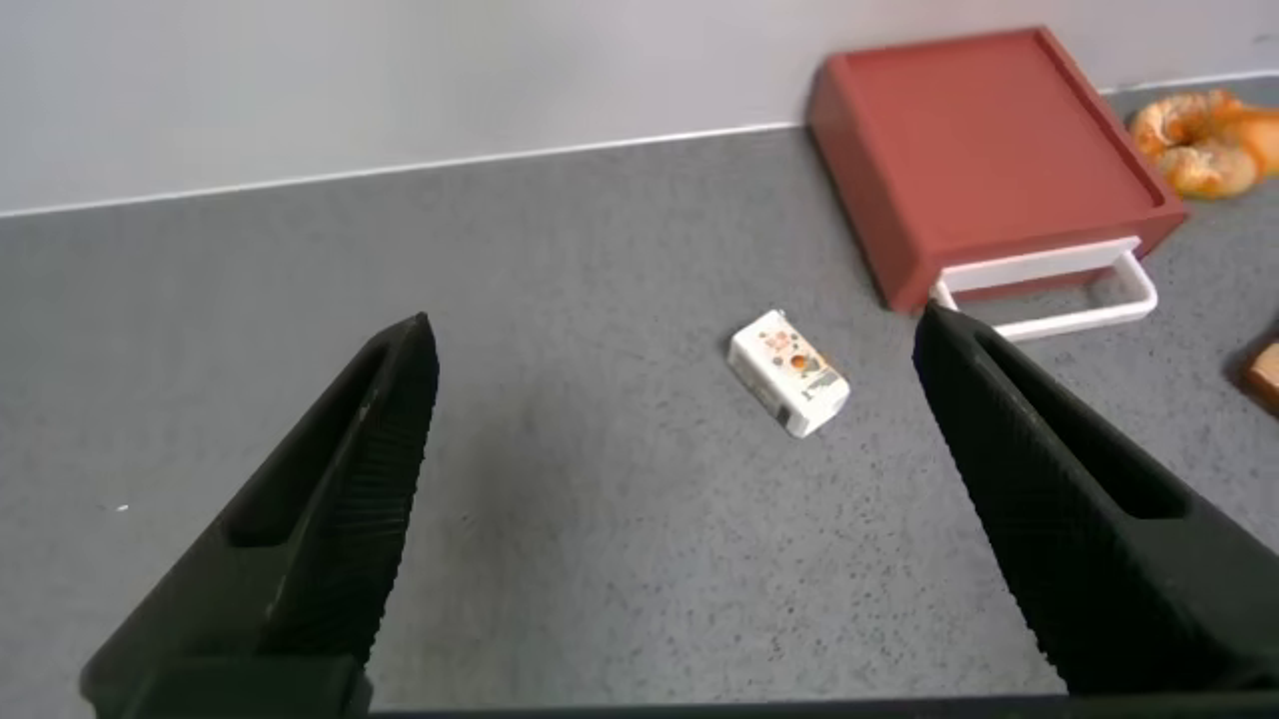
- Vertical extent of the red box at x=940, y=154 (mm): 81
